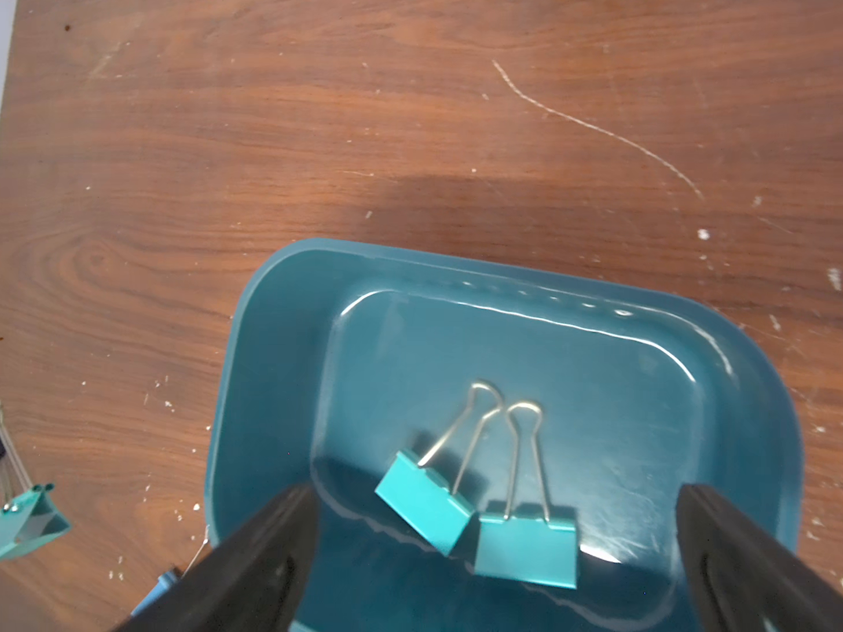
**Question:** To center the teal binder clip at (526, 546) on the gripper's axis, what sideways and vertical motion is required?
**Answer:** Right by 2.2 centimetres, then down by 11.1 centimetres

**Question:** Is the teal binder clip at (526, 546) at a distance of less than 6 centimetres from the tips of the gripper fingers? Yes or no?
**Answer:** No

